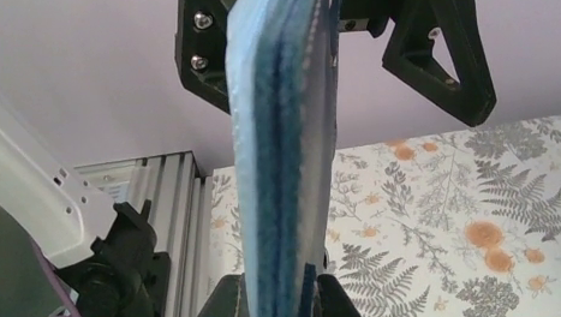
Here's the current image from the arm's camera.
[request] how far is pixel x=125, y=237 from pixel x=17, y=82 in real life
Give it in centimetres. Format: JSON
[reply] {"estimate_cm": 37.9}
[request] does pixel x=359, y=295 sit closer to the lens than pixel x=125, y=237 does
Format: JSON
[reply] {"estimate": false}
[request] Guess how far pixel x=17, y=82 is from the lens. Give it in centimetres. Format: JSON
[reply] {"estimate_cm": 72.1}
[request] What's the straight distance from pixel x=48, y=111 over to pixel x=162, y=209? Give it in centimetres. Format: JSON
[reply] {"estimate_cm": 23.0}
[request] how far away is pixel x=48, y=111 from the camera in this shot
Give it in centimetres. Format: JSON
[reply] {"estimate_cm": 75.2}
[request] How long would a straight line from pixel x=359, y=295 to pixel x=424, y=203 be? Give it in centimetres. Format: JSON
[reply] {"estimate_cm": 16.2}
